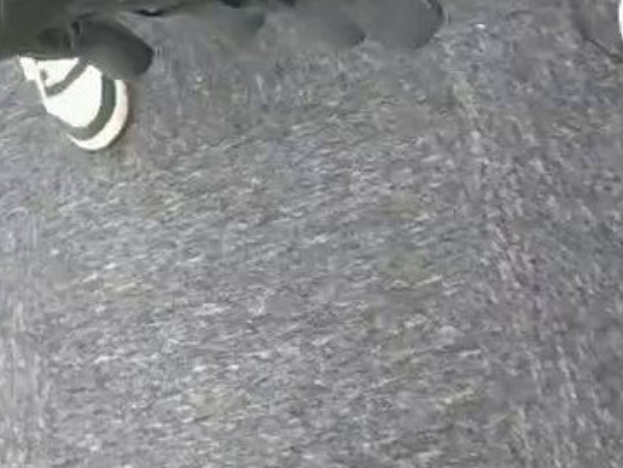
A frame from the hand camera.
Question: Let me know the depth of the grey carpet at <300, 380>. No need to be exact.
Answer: 0.63 metres or so.

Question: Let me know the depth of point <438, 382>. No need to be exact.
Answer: 0.59 metres or so.

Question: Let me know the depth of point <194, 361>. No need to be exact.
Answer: 0.68 metres or so.

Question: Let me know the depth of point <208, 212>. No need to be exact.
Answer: 0.73 metres or so.

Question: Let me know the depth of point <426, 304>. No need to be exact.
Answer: 0.62 metres or so.

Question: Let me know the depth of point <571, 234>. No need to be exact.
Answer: 0.59 metres or so.

